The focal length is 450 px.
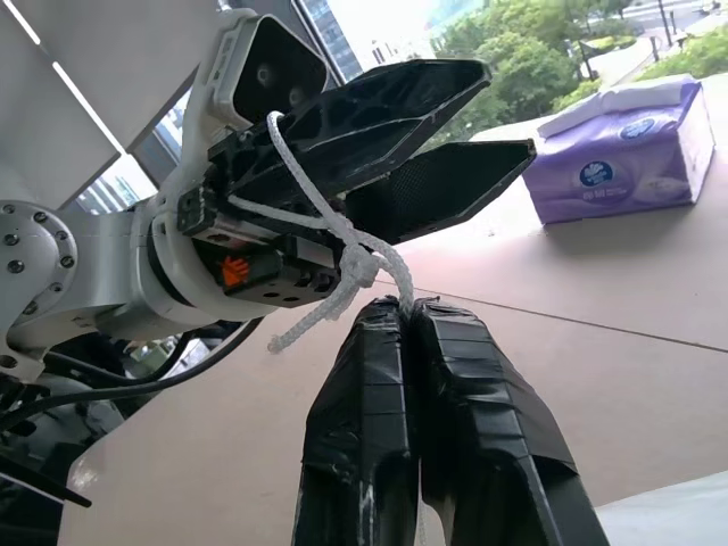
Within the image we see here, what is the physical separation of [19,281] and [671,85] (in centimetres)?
41.3

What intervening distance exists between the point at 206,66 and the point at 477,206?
109 millimetres

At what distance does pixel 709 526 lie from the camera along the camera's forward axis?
0.161 meters

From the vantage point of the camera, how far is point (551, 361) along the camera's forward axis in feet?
0.870

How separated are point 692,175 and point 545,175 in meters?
0.098

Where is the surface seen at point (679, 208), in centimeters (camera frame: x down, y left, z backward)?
(-4.5, -23.2, -32.4)

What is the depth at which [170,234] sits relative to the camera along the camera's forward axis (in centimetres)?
14.9

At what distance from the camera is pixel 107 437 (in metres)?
0.549

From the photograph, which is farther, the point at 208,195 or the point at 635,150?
the point at 635,150

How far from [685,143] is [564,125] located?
0.097m

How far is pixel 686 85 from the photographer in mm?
325

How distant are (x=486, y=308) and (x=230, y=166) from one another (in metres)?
0.258

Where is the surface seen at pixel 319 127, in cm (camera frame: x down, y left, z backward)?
(-3.3, 0.9, -10.3)

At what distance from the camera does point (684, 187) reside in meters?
0.308

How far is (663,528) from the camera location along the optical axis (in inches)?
6.60

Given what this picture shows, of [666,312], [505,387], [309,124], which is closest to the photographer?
[505,387]

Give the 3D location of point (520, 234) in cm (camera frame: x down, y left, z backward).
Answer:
(-3.3, -14.7, -41.0)

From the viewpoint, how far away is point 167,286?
169 millimetres

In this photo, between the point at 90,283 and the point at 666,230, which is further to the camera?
the point at 666,230

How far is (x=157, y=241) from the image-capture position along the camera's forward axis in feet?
0.500

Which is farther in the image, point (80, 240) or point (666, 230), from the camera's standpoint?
point (666, 230)

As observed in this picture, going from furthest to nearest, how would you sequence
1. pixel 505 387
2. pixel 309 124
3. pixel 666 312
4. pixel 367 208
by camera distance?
1. pixel 666 312
2. pixel 367 208
3. pixel 309 124
4. pixel 505 387

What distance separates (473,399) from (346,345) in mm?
24
